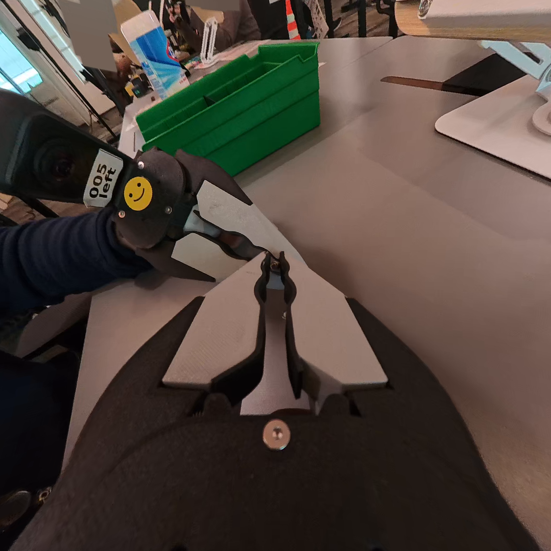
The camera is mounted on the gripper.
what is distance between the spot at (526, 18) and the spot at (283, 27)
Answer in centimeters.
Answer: It's about 229.7 centimeters.
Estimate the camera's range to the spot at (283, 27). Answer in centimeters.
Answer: Approximately 171.0 centimeters.
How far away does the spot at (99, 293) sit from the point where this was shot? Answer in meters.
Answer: Roughly 0.322 meters.
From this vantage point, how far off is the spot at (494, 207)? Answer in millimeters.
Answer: The depth is 201 millimeters.
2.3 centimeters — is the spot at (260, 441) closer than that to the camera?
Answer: no
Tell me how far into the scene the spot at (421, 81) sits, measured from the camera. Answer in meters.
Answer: 0.374 meters.
